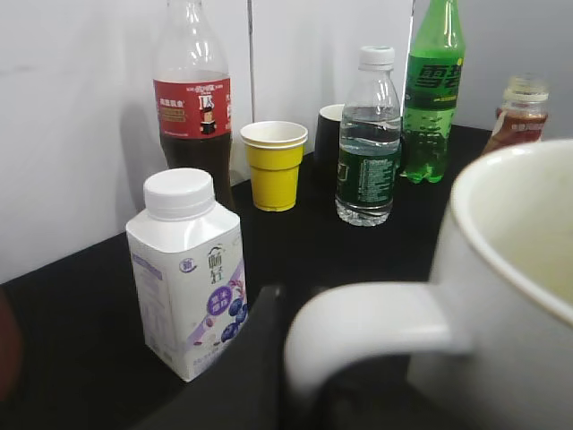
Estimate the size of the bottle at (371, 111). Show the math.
True size ≈ 17.1 cm
Opposite edges: (364, 224), (376, 47)
Size in the image = √((376 − 364)² + (224 − 47)²) = 177 px
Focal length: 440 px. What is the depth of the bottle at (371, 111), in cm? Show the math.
Distance from the camera = focal length × true size / size in the image = 440 × 17.1 / 177 = 42.5 cm
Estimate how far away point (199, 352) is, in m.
0.268
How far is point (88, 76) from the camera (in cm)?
36.9
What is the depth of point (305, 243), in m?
0.418
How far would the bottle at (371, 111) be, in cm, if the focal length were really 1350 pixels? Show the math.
Distance from the camera = focal length × true size / size in the image = 1350 × 17.1 / 177 = 130.4 cm
